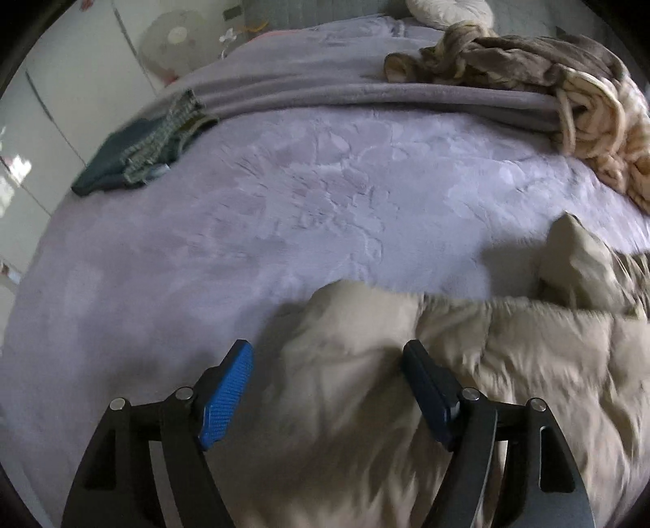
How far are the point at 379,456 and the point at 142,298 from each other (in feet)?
0.74

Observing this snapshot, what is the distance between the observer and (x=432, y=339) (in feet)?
0.37

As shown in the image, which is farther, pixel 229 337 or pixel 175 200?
pixel 175 200

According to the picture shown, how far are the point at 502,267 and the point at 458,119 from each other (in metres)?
0.24

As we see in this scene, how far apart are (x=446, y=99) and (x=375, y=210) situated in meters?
0.23

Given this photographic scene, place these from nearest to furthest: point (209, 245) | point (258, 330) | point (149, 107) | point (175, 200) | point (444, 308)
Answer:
point (444, 308)
point (258, 330)
point (209, 245)
point (175, 200)
point (149, 107)

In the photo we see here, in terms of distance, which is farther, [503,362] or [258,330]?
[258,330]

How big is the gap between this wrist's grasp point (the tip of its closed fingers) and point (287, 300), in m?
0.05

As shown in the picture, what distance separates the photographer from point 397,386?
3.96 inches

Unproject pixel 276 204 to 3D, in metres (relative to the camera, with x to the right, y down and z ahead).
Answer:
(-0.045, -0.065, 0.216)

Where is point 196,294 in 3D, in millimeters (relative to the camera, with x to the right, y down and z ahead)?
(-105, 14, 183)

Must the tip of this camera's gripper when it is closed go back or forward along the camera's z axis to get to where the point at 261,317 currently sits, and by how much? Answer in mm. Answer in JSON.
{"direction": "forward", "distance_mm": 37}

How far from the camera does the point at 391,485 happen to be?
7.1 cm

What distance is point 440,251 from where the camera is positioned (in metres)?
0.17

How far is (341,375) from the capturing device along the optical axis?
0.10 metres

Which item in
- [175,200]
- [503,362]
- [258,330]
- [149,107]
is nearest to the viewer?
[503,362]

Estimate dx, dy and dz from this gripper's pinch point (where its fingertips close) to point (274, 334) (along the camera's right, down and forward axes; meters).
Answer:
(-0.034, 0.003, 0.030)

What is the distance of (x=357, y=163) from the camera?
22.9 centimetres

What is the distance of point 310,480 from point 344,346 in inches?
2.52

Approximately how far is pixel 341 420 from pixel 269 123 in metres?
0.36

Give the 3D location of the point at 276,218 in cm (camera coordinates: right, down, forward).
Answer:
(-4.3, -5.0, 20.8)

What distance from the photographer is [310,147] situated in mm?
254

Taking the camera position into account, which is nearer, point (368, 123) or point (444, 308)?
point (444, 308)

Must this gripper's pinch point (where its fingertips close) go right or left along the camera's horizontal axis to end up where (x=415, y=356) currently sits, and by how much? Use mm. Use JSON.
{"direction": "right", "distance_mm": 37}

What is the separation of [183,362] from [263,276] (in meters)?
0.09

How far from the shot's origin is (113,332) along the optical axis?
6.91 inches

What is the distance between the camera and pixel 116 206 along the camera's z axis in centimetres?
28.3
